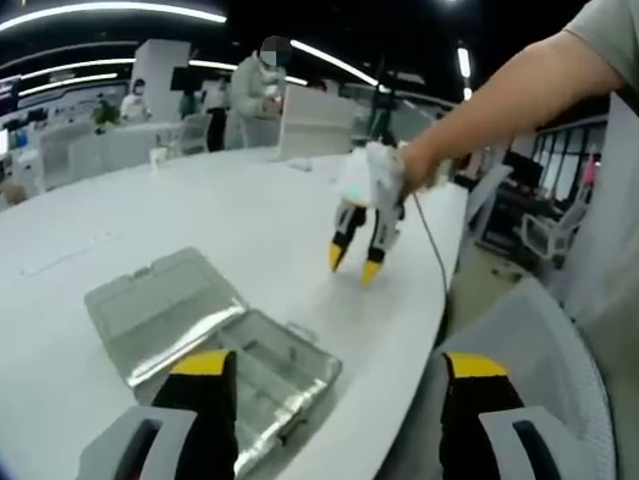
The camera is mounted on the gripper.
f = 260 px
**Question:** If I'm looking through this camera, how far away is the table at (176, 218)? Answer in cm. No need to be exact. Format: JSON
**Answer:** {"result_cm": 53}

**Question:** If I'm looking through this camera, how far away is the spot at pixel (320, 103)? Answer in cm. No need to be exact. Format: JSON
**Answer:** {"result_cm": 124}

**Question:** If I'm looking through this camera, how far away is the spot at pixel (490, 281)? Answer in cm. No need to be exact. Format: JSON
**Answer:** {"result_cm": 202}

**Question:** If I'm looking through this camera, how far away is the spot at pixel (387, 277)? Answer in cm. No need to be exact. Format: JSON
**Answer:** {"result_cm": 45}

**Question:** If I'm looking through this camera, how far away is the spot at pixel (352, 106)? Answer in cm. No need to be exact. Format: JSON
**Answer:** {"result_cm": 153}

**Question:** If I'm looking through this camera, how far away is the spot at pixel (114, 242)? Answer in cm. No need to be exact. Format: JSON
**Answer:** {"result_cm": 40}

